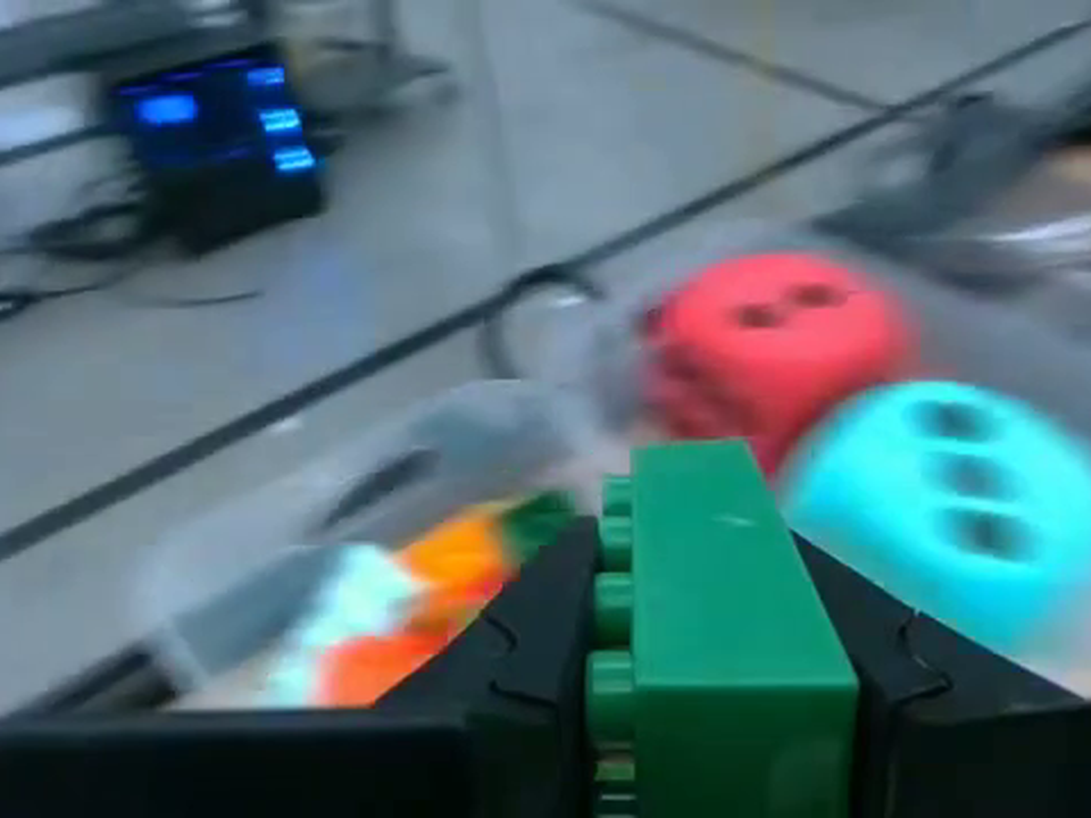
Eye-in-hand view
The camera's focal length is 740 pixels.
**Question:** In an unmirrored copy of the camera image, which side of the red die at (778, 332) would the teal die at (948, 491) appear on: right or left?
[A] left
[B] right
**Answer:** B

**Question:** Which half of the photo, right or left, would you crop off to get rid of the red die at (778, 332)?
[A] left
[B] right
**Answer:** B

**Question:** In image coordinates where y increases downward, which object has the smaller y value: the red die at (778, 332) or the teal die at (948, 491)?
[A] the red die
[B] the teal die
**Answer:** A

